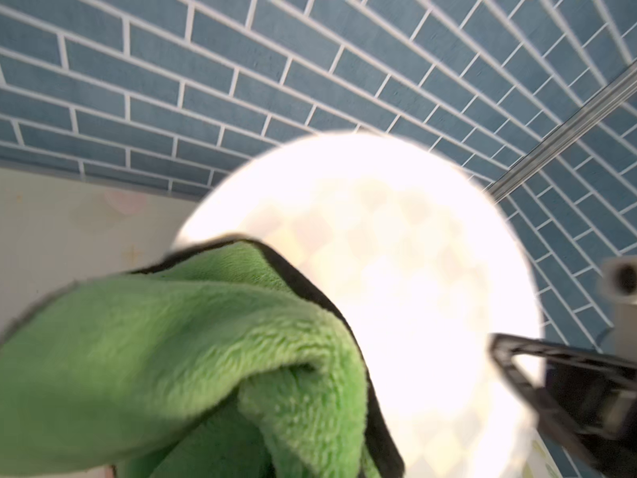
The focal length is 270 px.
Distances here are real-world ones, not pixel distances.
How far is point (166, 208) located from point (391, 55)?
41.4 centimetres

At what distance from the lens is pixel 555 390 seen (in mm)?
158

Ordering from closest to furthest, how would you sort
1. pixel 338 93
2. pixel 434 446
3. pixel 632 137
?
pixel 434 446 → pixel 338 93 → pixel 632 137

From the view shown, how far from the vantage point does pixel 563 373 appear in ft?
0.55

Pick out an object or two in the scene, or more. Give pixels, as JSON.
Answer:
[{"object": "green cloth", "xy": [168, 351]}]

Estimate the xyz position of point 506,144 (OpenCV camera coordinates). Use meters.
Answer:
(0.421, -0.195, 0.619)

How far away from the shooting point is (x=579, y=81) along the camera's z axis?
0.53m

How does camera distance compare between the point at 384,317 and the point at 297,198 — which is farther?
the point at 384,317

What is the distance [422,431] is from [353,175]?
6.09 inches

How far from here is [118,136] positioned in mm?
394

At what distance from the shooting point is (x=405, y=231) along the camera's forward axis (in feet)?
0.56

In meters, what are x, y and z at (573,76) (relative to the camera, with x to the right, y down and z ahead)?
(0.470, -0.279, 0.520)

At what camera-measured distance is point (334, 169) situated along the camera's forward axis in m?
0.14

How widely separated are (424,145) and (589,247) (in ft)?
1.35

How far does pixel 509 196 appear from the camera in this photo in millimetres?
703

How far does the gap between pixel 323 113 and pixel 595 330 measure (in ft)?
2.27

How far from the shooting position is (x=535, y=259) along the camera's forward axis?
65.1 centimetres

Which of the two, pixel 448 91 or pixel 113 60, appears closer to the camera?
pixel 113 60
